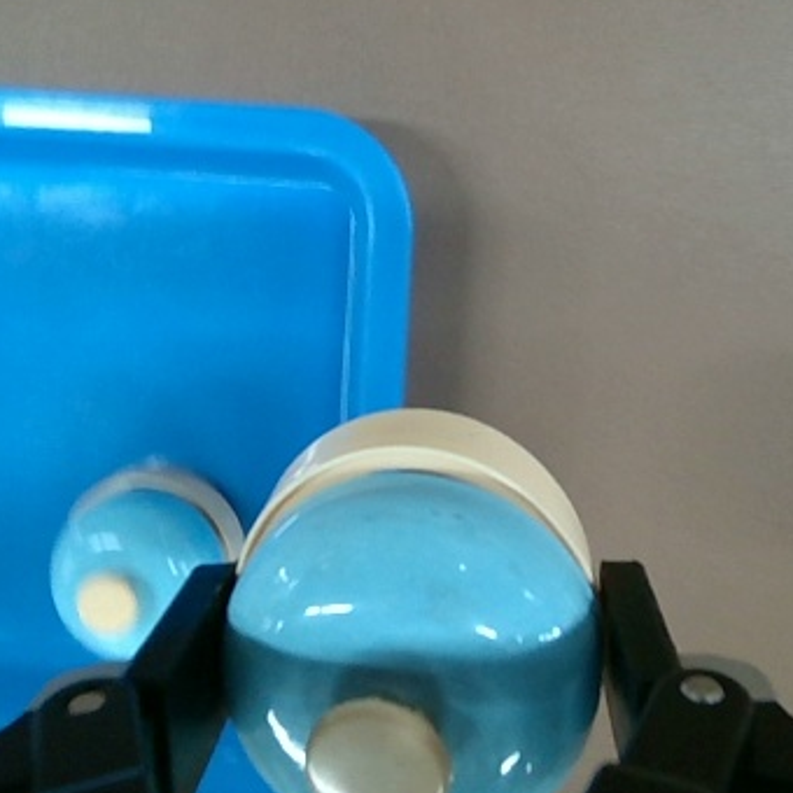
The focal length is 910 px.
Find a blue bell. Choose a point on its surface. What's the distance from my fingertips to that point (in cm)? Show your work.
Where the fingertips would meet: at (417, 600), depth ≈ 16.4 cm
Blue bell: at (406, 637), depth ≈ 12.1 cm
Forward = object depth - fingertip depth = 12.1 - 16.4 = -4.3 cm
Right of the fingertips ≈ 0.1 cm
Down from the fingertips ≈ -1.1 cm
Distance = sqrt(forward^2 + right^2 + down^2) = sqrt((-4.3)^2 + 0.1^2 + (-1.1)^2) = 4.4 cm
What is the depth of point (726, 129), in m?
0.301
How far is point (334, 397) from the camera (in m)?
0.319
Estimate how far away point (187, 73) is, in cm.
31.2
